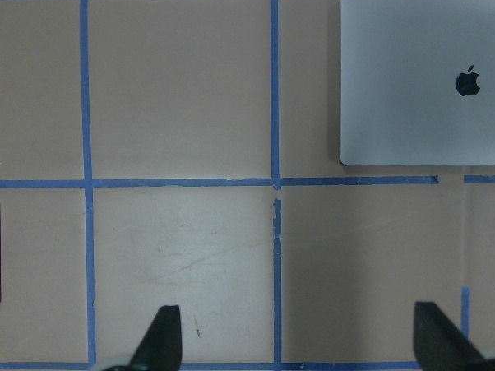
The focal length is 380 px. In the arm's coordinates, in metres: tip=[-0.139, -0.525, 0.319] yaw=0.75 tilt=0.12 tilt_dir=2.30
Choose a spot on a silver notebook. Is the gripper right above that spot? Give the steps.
Silver notebook: pixel (436, 78)
Where the gripper would land: (277, 222)
Error right in the picture ≈ 0.200 m
Error up in the picture ≈ 0.177 m
Picture right, in the arm's axes = (cos(yaw), sin(yaw)) = (cos(0.75), sin(0.75)) = (0.732, 0.682)
Picture up, in the arm's axes = (-sin(yaw), cos(yaw)) = (-0.682, 0.732)
Move = error right × picture right + error up × picture up = 0.200 × (0.732, 0.682) + 0.177 × (-0.682, 0.732) = (0.026, 0.266) m
New position = tip + move = (-0.139, -0.525) + (0.026, 0.266) = (-0.113, -0.259) m
Length of the move = √(0.026² + 0.266²) = 0.267 m
Lined up (within 0.02 m)? 0.267 ≥ 0.02, so no
